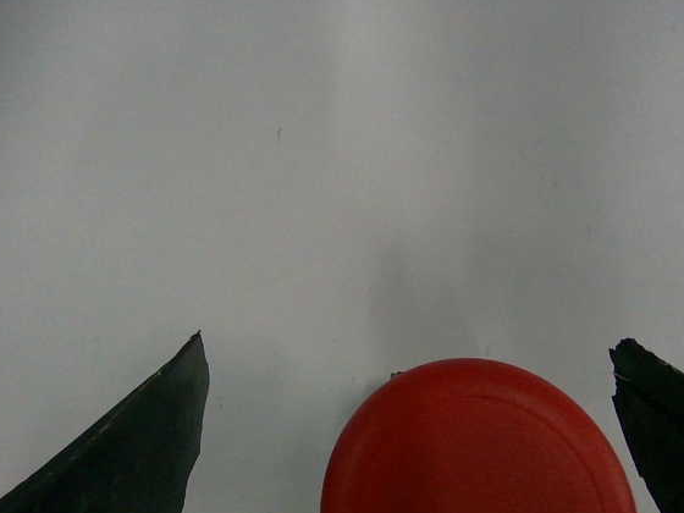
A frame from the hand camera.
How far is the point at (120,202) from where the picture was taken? About 15.8cm.
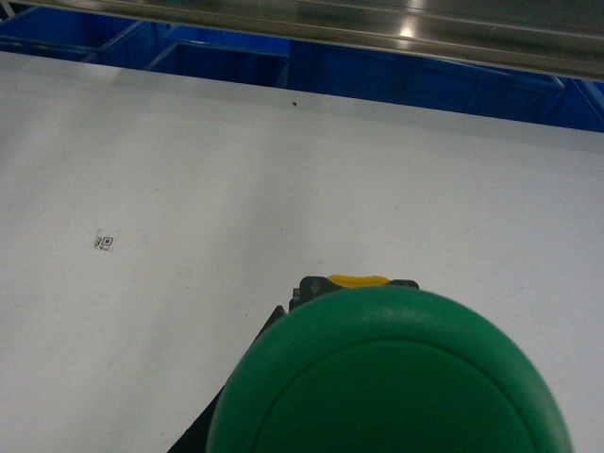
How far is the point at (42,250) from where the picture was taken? About 29.0cm.
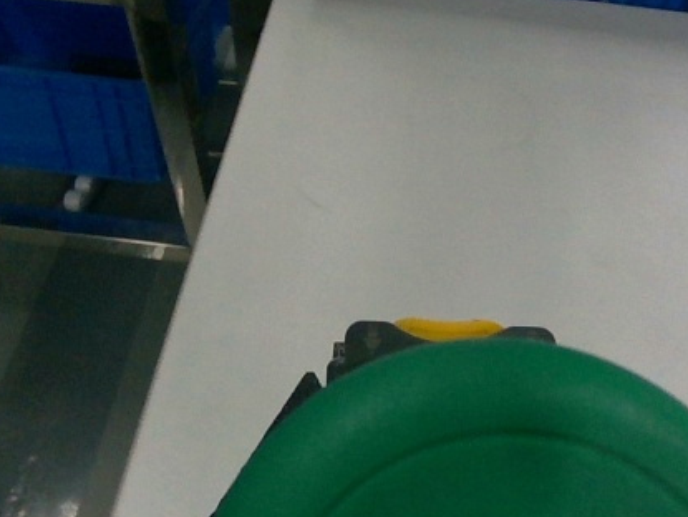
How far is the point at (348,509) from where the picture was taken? About 7.5cm.
